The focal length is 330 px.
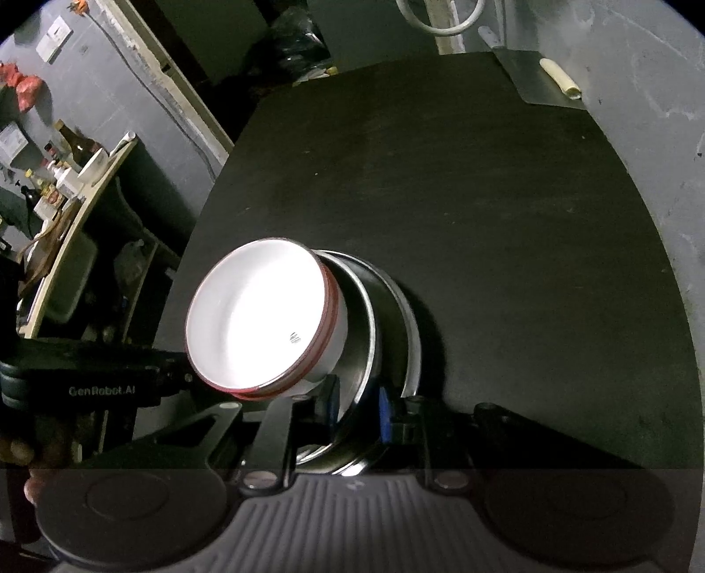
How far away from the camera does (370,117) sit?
1.139ft

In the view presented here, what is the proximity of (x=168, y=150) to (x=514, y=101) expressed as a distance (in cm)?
100.0

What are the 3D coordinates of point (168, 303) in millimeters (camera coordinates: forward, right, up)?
(312, -206, 0)

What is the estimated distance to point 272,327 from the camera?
148mm

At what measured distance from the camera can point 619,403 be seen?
14.5cm

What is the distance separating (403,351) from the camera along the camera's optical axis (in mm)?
158

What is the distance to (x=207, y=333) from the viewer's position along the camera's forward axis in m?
0.153

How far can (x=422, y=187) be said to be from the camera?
26.9cm

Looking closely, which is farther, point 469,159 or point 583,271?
point 469,159

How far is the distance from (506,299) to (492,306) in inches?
0.42

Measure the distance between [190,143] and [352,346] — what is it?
39.58 inches

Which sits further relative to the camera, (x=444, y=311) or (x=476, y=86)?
(x=476, y=86)

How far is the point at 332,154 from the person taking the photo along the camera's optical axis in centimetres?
33.2

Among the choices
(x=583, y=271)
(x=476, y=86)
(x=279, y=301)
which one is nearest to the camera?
(x=279, y=301)

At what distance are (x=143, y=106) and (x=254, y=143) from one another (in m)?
0.658

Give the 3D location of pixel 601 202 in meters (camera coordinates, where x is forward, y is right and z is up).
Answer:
(0.205, 0.202, 0.084)

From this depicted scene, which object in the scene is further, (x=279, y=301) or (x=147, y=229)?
(x=147, y=229)

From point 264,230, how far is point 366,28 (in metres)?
0.965

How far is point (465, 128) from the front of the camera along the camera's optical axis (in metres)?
0.289

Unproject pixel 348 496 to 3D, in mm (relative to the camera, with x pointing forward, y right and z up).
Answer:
(51, -2, -34)

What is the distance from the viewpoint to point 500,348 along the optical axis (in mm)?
189

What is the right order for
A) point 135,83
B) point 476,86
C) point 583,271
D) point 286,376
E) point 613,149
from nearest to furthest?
point 286,376 < point 583,271 < point 613,149 < point 476,86 < point 135,83

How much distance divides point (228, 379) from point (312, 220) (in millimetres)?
192
